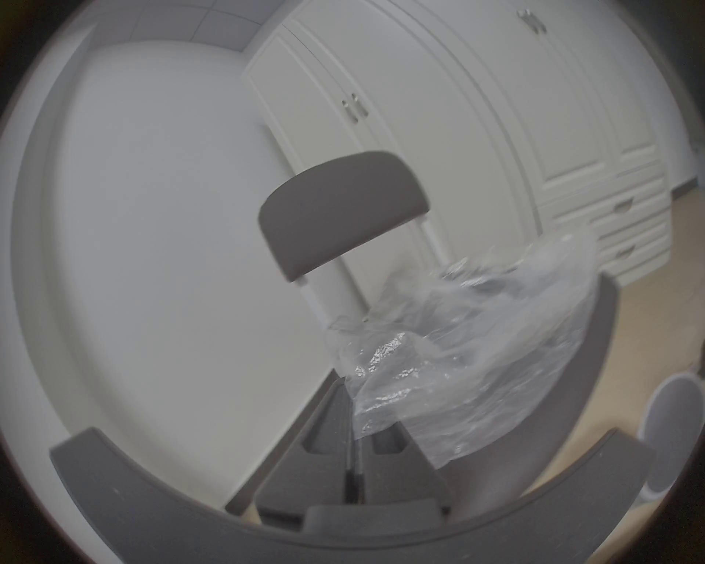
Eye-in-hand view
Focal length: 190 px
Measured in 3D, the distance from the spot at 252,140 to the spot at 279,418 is 143.4 cm.
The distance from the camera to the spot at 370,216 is 39.8 cm.
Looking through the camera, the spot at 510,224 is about 51.9 cm away.
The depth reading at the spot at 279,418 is 63.9 cm.
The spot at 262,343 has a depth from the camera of 69.4 cm.
